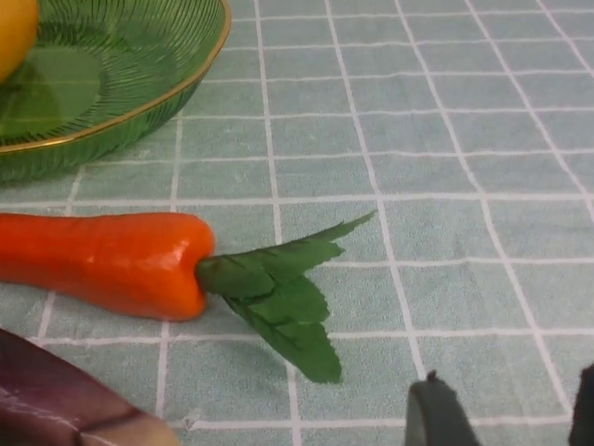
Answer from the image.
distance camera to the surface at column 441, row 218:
33.9 cm
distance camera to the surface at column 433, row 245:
32.5 cm
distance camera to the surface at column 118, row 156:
36.8 cm
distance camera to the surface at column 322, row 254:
26.2 cm
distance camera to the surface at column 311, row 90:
42.3 cm
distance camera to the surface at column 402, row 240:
32.6 cm
